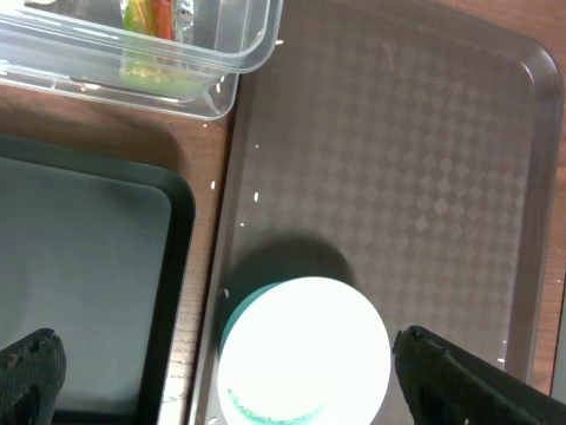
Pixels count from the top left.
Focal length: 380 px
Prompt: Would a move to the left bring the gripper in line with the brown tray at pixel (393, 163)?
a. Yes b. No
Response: b

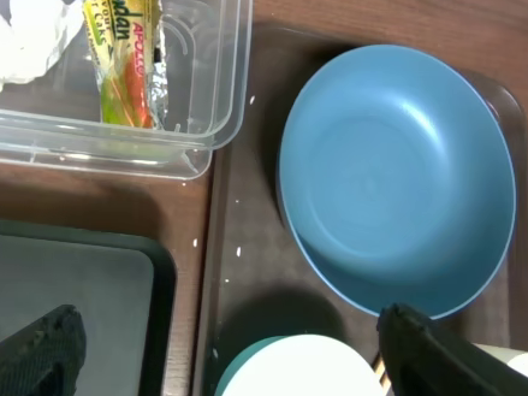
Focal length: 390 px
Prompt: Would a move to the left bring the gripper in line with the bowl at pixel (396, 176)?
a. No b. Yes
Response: a

